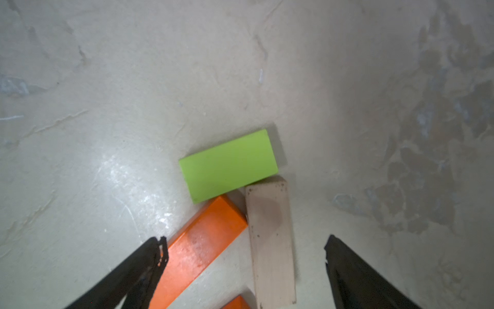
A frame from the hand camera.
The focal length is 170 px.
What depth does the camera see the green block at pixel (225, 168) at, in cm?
11.5 centimeters
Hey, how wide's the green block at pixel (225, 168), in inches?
1.2 inches
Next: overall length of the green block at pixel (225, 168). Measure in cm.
6.0 centimeters
